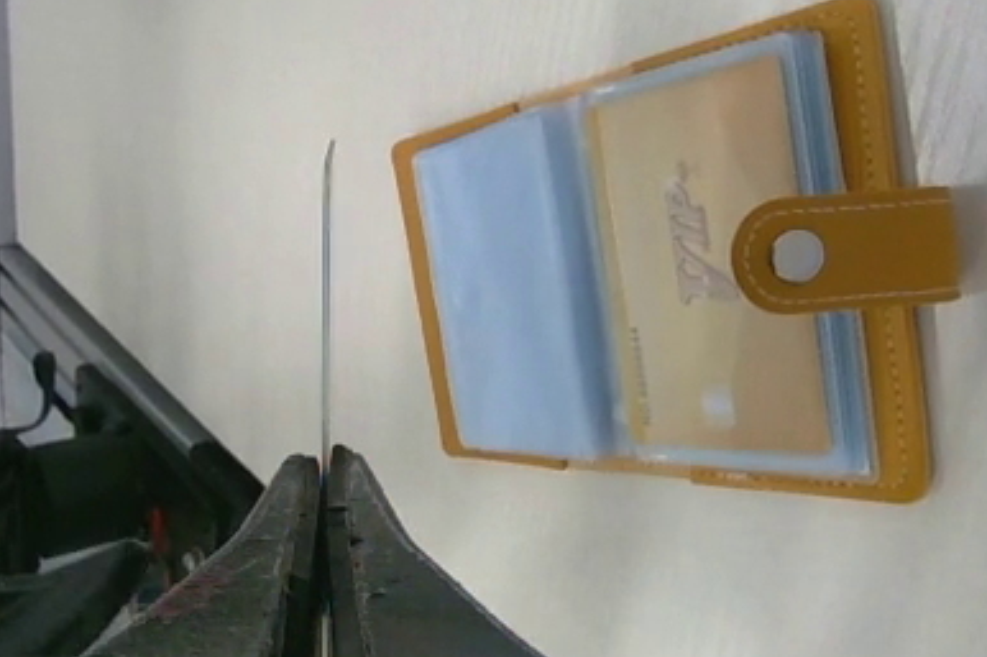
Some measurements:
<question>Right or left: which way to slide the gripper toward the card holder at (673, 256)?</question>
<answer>right</answer>
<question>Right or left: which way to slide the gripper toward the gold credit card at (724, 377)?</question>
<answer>right</answer>
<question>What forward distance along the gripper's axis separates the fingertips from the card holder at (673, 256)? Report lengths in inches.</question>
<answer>3.4 in</answer>
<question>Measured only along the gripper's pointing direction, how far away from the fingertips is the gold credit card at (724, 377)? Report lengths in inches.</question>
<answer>2.3 in</answer>
